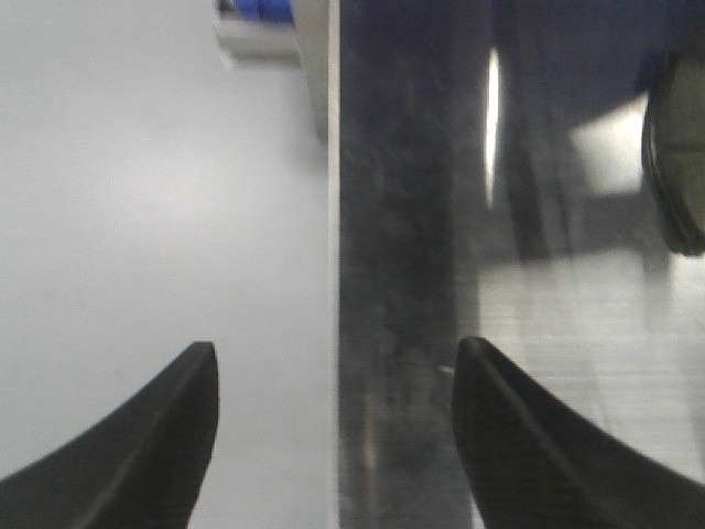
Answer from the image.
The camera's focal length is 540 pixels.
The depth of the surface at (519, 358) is 0.277 m.
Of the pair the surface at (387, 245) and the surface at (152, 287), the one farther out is the surface at (152, 287).
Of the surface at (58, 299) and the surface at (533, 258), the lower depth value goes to the surface at (533, 258).
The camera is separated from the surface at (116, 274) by 1.024 m.
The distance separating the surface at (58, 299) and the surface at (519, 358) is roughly 0.965 m.
